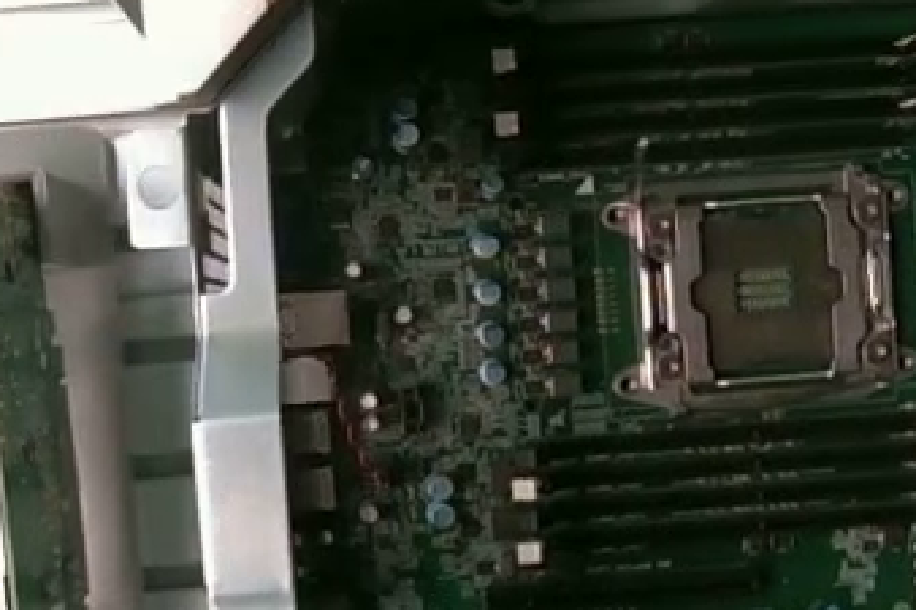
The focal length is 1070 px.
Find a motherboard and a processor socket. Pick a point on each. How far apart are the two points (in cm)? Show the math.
Motherboard: at (738, 399), depth ≈ 35.4 cm
Processor socket: at (762, 275), depth ≈ 35.2 cm
Difference across the image ≈ 4.2 cm
Depth difference = 35.4 - 35.2 = 0.2 cm
Straight-line distance = sqrt(difference across the image^2 + depth difference^2) = sqrt(4.2^2 + 0.2^2) = 4.2 cm
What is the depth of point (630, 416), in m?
0.35
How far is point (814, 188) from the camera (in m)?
0.35
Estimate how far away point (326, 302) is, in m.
0.33
